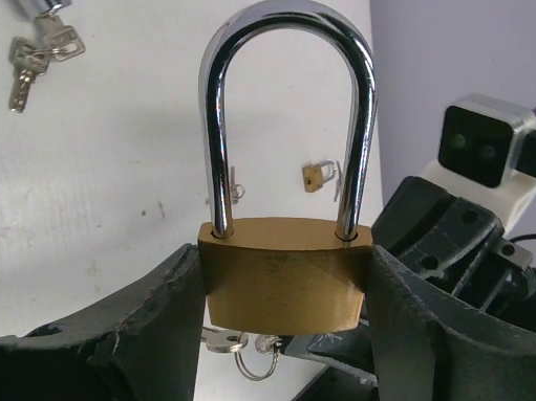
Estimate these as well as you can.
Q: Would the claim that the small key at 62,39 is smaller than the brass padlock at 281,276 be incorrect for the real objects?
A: no
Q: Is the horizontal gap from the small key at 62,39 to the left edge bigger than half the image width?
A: no
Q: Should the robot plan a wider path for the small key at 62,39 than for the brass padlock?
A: no
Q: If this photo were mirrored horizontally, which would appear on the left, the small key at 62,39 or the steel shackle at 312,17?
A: the steel shackle
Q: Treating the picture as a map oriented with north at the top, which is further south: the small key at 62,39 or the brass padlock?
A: the brass padlock
